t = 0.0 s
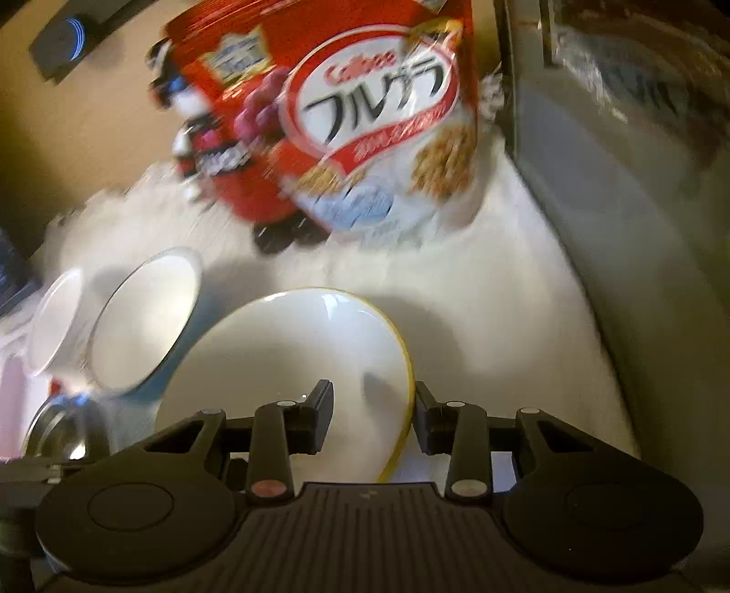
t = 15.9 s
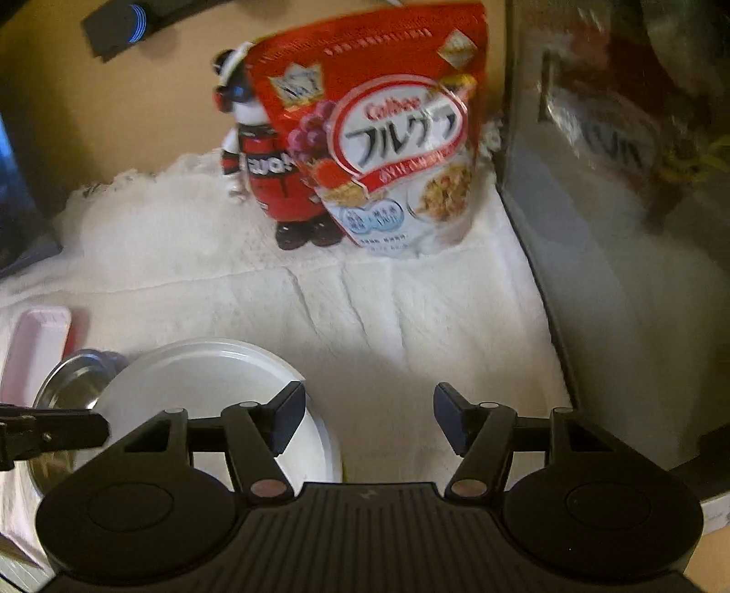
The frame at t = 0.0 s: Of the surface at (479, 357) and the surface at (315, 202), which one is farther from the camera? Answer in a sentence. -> The surface at (315, 202) is the more distant one.
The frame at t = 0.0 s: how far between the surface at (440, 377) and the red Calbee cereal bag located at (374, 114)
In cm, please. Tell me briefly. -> 18.7 cm
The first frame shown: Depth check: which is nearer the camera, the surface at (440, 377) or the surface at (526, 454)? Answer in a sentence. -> Pretty sure it's the surface at (526, 454).
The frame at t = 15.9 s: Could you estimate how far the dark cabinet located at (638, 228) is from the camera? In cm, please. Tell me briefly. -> Roughly 14.9 cm.
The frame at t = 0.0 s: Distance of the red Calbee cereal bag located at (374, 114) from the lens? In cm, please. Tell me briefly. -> 21.3 cm, roughly.
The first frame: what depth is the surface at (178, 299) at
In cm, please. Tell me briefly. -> Somewhere near 27.9 cm.
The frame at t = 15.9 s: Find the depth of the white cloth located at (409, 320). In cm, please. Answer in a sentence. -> The depth is 30.8 cm.
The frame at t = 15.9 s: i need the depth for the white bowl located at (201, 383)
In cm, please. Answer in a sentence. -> The depth is 14.8 cm.
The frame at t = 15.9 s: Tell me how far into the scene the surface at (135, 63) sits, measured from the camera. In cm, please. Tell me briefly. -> Around 28.3 cm.
